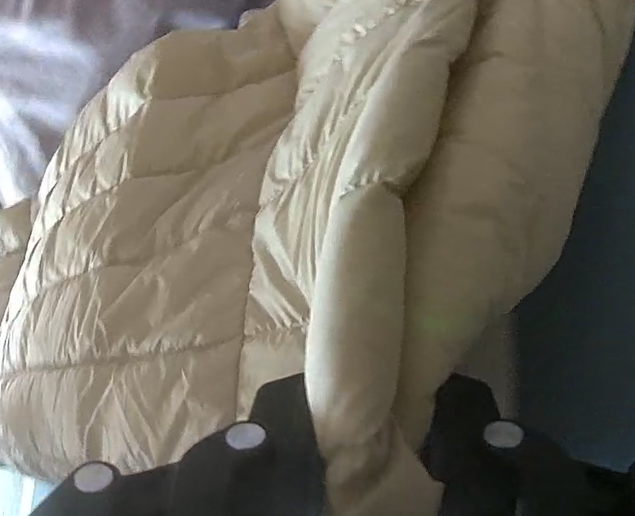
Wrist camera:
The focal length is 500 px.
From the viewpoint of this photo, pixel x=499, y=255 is 9 cm away.
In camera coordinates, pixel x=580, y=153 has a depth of 10 cm.
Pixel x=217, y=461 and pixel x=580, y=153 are 10 cm apart.
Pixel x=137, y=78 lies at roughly 22 cm from the camera.
